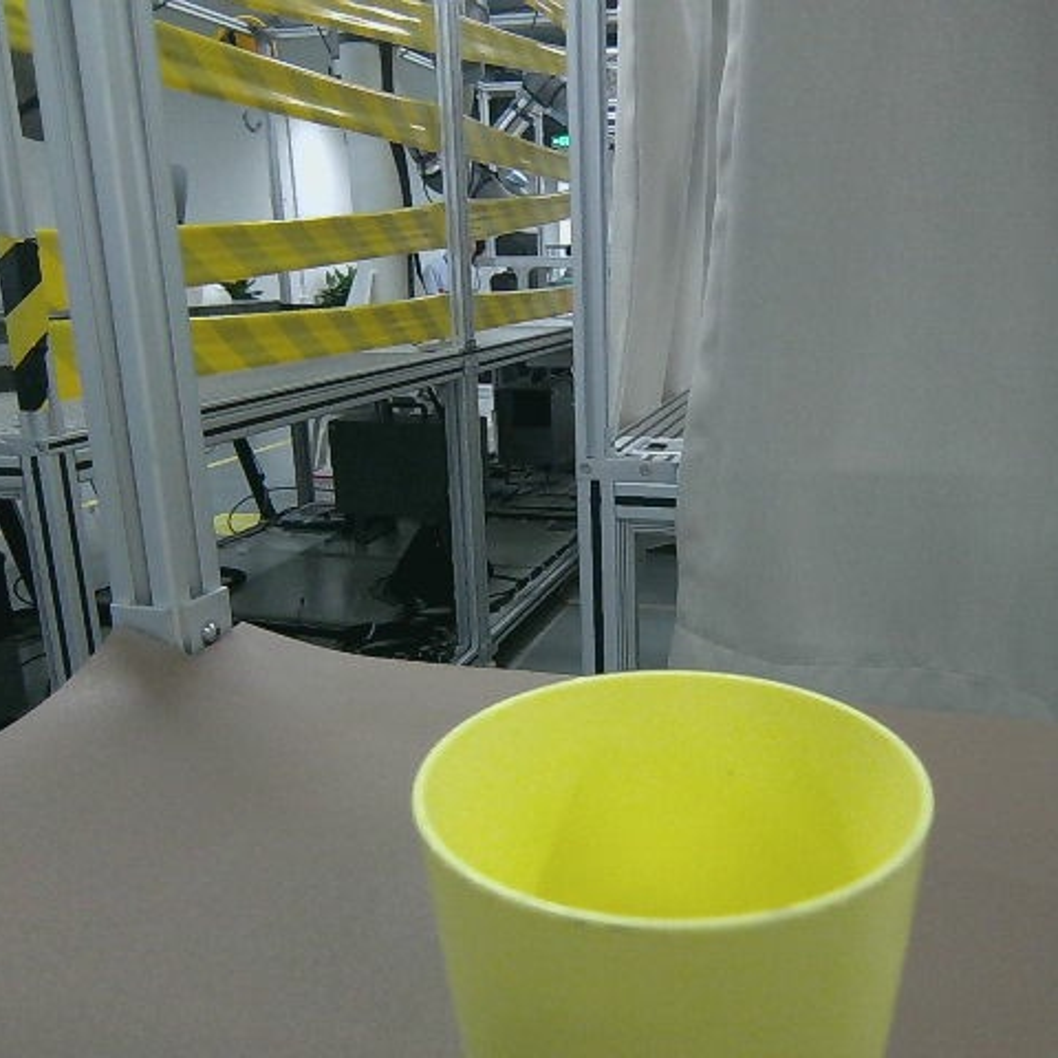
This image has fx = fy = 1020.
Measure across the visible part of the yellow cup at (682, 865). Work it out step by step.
Physical size ≈ 6.6 cm
Opposite edges: (428, 865), (920, 865)
Apparent size = 920 − 428 = 492 px
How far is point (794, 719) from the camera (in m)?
0.183
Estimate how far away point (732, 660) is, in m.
0.994
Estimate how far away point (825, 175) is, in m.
0.880
